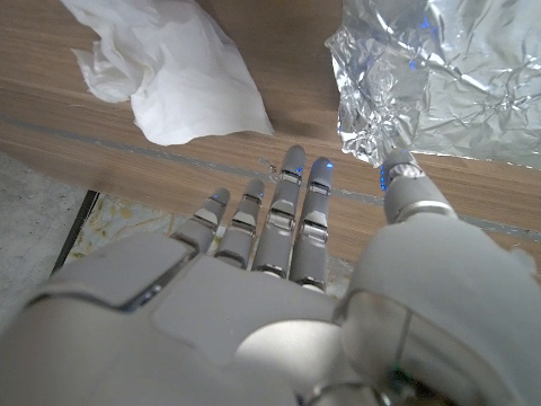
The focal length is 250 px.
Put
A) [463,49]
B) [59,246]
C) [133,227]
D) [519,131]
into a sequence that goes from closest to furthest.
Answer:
[463,49] < [519,131] < [133,227] < [59,246]

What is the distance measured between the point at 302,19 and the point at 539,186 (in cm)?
20.4

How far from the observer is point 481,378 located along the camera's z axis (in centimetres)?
4.1

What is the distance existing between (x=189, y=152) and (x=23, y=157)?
0.496 metres

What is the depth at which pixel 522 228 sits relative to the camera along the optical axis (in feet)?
0.729

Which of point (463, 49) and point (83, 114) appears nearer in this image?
point (463, 49)

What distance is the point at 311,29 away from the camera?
137 millimetres

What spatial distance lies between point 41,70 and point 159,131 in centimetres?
13.6

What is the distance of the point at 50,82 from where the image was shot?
0.275 metres

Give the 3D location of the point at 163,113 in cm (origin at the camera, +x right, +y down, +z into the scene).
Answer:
(-8.9, -7.0, 22.2)

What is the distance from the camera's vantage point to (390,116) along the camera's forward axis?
0.165 m

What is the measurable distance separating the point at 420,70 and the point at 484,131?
6.1 centimetres

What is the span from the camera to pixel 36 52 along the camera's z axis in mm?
238

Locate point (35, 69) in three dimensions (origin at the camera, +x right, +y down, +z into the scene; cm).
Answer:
(-22.3, -11.8, 26.2)

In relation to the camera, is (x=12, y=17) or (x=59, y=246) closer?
(x=12, y=17)

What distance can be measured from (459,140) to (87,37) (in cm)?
27.7

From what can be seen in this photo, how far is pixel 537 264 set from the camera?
269mm

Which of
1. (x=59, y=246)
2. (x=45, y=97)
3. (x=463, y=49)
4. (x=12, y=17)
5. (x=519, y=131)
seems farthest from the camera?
(x=59, y=246)

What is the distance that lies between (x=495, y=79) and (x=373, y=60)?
63 millimetres

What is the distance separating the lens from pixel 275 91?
0.183 metres

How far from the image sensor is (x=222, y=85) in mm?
181

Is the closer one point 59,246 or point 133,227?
point 133,227

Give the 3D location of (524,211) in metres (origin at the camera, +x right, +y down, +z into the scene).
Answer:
(0.221, 0.007, 0.201)
